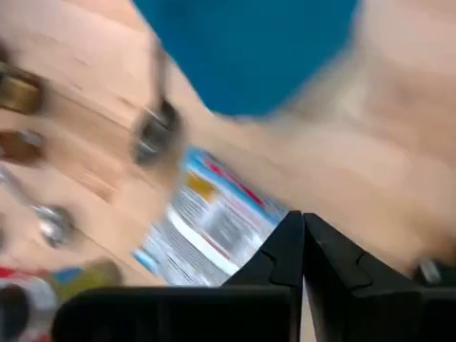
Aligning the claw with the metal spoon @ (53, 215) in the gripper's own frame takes 244 millimeters to the left and 99 millimeters down.
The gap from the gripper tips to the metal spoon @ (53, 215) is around 326 millimeters.
